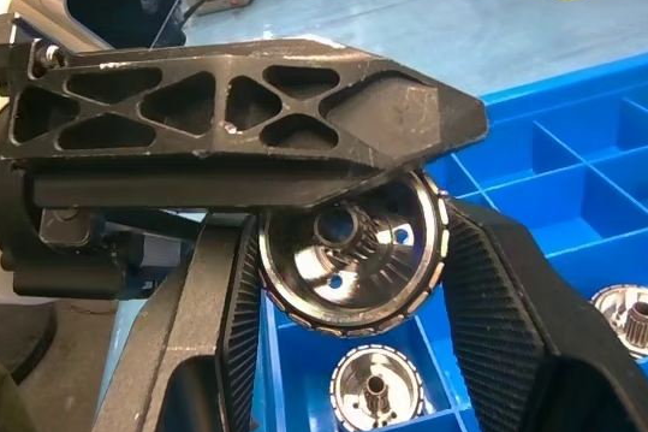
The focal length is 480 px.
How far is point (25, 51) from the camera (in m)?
0.093
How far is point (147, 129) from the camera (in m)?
0.078
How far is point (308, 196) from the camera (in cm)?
7.6
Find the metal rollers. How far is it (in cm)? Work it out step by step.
Position in the image: (352, 254)
Edge pixels: (268, 289), (448, 238)
Size in pixels = √((448 − 268)² + (289 − 238)²) = 187 px
True size ≈ 3.2 cm
Distance = focal length × true size ÷ size in pixels = 480 × 3.2 ÷ 187 = 8.2 cm
